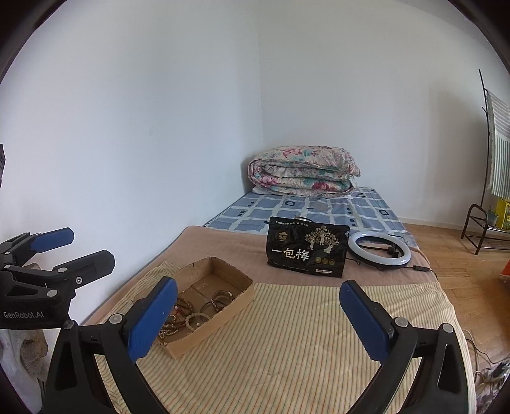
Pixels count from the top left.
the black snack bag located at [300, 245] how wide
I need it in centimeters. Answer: 15.4 cm.
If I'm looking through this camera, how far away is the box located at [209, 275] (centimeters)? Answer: 54.0 cm.
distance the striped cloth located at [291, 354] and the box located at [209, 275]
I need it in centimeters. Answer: 32.0 cm.
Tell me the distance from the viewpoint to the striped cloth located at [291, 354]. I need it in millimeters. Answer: 315 mm.
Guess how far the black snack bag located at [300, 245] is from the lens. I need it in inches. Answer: 21.7 in.
